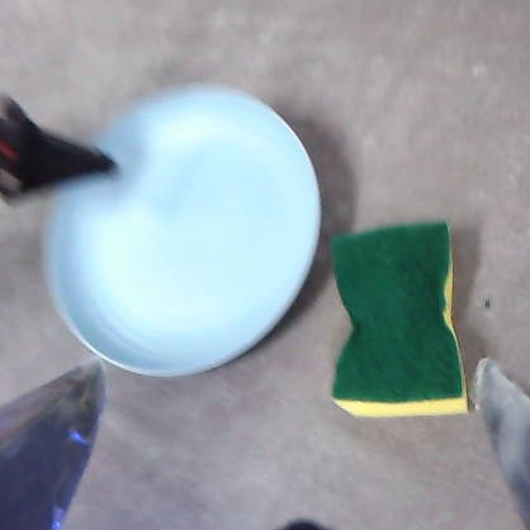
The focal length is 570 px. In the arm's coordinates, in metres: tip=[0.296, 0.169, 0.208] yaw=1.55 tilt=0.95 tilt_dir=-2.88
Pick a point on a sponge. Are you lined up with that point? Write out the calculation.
Sponge: at (398, 320)
Where the gripper would land if lowered straight down: (428, 496)
Gap right in the image ≈ 0.000 m
Gap up in the image ≈ 0.081 m
Image right, in the arm's axes = (cos(yaw), sin(yaw)) = (cos(1.55), sin(1.55)) = (0.021, 1.000)
Image up, in the arm's axes = (-sin(yaw), cos(yaw)) = (-1.000, 0.021)
Move = gap right × image right + gap up × image up = 0.000 × (0.021, 1.000) + 0.081 × (-1.000, 0.021) = (-0.081, 0.002) m
Goal = tip + move = (0.296, 0.169) + (-0.081, 0.002) = (0.215, 0.171) m
Distance to move = √((-0.081)² + 0.002²) = 0.081 m
Lined up (within 0.02 m)? 0.081 ≥ 0.02, so no
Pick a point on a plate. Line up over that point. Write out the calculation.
Plate: at (189, 235)
Where the gripper would land if lowered straight down: (428, 496)
Gap right in the image ≈ -0.151 m
Gap up in the image ≈ 0.182 m
Image right, in the arm's axes = (cos(yaw), sin(yaw)) = (cos(1.55), sin(1.55)) = (0.021, 1.000)
Image up, in the arm's axes = (-sin(yaw), cos(yaw)) = (-1.000, 0.021)
Move = gap right × image right + gap up × image up = -0.151 × (0.021, 1.000) + 0.182 × (-1.000, 0.021) = (-0.185, -0.147) m
Goal = tip + move = (0.296, 0.169) + (-0.185, -0.147) = (0.111, 0.022) m
Distance to move = √((-0.185)² + (-0.147)²) = 0.236 m
Already lined up (within 0.02 m)? 0.236 ≥ 0.02, so no
